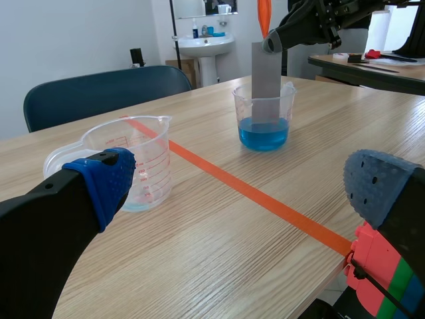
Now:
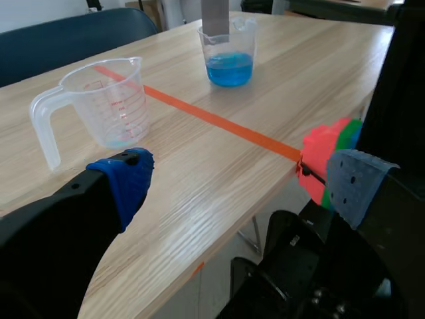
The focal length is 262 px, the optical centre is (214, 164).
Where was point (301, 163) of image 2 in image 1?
[352, 260]
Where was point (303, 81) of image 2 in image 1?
[344, 151]
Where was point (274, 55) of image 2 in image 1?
[310, 120]
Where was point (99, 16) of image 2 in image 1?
[138, 72]
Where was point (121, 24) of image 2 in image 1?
[157, 79]
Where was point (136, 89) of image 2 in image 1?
[161, 150]
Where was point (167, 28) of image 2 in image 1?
[201, 86]
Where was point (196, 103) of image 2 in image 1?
[225, 166]
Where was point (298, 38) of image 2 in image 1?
[334, 104]
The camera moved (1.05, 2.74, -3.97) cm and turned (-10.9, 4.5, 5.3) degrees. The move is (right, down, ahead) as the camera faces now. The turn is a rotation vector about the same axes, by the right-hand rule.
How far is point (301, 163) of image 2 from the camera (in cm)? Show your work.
In image 1: (352, 260)
Lens distortion: small
Corrected for the turn = (352, 260) rotated by (10.9, -4.5, -5.3) degrees = (327, 193)
Shift in y = 193 − 163 = 30 px
Pixels from centre = 193 − 164 = 29 px
Depth = (focal length × move down − pixels from centre × move ahead) / shift = (262 × 2.74 − 29 × (-3.97)) / 30 = (717.88 − (-115.13)) / 30 = 833.01 / 30 = 27.8 cm
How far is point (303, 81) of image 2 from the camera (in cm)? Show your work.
In image 1: (344, 151)
Lens distortion: small
Corrected for the turn = (344, 151) rotated by (10.9, -4.5, -5.3) degrees = (319, 90)
Shift in x = 319 − 303 = 16 px
Pixels from centre = 319 − 214 = 105 px
Depth = (focal length × move right − pixels from centre × move ahead) / shift = (262 × 1.05 − 105 × (-3.97)) / 16 = (275.1 − (-416.85)) / 16 = 691.95 / 16 = 43.2 cm
